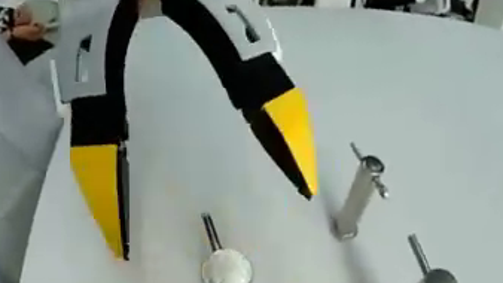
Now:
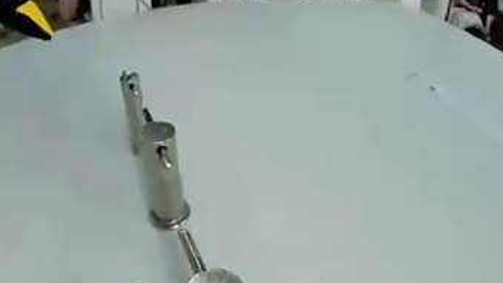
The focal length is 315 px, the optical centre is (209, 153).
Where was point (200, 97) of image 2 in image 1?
[396, 165]
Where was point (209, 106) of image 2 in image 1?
[408, 182]
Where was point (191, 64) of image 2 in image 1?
[371, 107]
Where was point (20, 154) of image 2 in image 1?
[176, 215]
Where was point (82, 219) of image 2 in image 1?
out of view
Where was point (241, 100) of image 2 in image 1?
[437, 178]
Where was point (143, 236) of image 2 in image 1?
out of view
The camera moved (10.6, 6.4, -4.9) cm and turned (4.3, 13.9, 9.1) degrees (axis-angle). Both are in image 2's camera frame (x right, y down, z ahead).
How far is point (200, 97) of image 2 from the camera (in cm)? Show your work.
Same point in image 1: (396, 165)
Lens distortion: too large to triangulate
Depth by eye ≈ 31.0 cm
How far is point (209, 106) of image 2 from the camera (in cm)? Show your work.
Same point in image 1: (408, 182)
Lens distortion: too large to triangulate
Depth by eye ≈ 29.6 cm
